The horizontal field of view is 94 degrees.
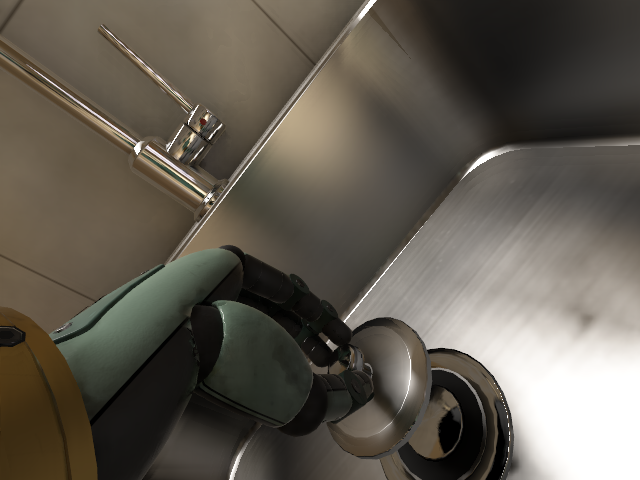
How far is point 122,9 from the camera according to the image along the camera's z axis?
0.306 m

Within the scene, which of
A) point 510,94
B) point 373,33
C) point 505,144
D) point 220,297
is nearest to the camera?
point 220,297

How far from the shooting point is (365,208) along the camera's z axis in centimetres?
29.4

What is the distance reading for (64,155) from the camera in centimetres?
32.6

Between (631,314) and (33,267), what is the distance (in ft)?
1.714

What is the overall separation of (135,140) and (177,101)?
5.2cm

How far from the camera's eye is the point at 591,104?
0.629 ft

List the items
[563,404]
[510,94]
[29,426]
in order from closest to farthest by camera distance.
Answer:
[29,426] < [563,404] < [510,94]

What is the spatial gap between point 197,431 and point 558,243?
0.358 metres

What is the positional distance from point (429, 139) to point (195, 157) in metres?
0.227

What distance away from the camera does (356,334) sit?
0.572 ft

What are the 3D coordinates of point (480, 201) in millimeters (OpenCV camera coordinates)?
(141, -34, 261)

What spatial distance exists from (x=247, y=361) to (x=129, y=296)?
31mm

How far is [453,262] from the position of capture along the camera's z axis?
244 mm

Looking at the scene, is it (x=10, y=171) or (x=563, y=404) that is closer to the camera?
(x=563, y=404)

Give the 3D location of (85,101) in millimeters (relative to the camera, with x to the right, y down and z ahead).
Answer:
(-202, -119, 256)

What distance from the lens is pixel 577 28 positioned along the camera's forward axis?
16.4 cm

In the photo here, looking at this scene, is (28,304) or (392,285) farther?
(28,304)

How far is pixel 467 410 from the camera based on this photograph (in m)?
0.170

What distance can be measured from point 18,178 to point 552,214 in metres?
0.500

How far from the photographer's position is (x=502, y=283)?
20.0 centimetres

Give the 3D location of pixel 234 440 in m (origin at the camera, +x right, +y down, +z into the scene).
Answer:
(-0.092, 0.215, 0.319)

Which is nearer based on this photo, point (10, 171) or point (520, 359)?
point (520, 359)
